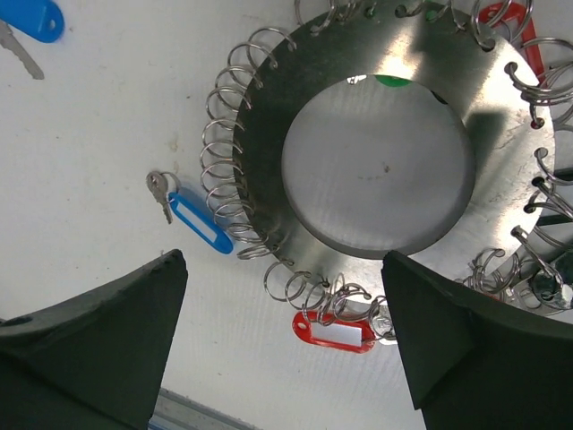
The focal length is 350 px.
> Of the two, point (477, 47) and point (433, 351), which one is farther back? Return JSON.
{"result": "point (477, 47)"}
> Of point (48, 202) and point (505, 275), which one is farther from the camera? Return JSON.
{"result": "point (48, 202)"}
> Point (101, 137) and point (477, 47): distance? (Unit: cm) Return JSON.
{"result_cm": 19.9}
